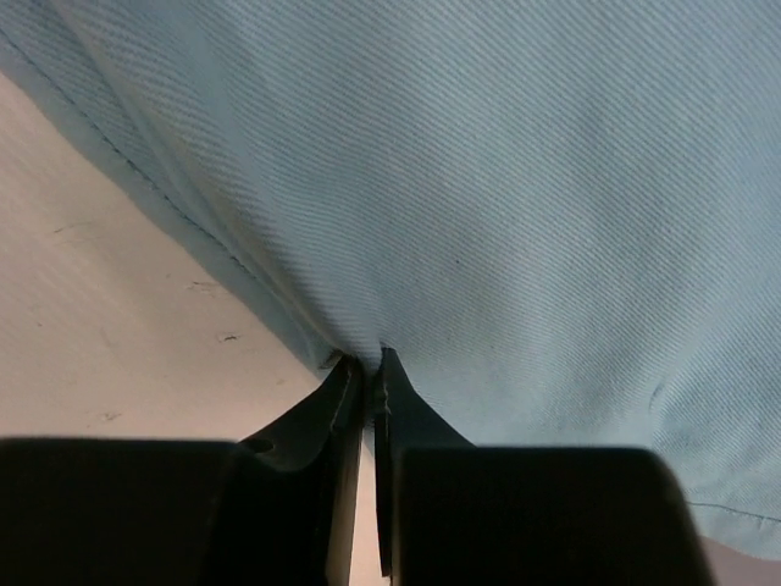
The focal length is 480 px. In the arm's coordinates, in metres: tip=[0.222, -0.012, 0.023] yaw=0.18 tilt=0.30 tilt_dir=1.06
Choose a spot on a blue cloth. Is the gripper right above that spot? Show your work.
Blue cloth: at (519, 194)
Where the gripper would land: (369, 349)
Gap right in the image ≈ 0.042 m
Gap up in the image ≈ 0.048 m
Image right, in the arm's axes = (cos(yaw), sin(yaw)) = (cos(0.18), sin(0.18)) = (0.984, 0.179)
Image up, in the arm's axes = (-sin(yaw), cos(yaw)) = (-0.179, 0.984)
Move = gap right × image right + gap up × image up = 0.042 × (0.984, 0.179) + 0.048 × (-0.179, 0.984) = (0.033, 0.055) m
Target = tip + move = (0.222, -0.012) + (0.033, 0.055) = (0.255, 0.043) m
Length of the move = √(0.033² + 0.055²) = 0.064 m
Lined up (within 0.02 m)? 0.064 ≥ 0.02, so no
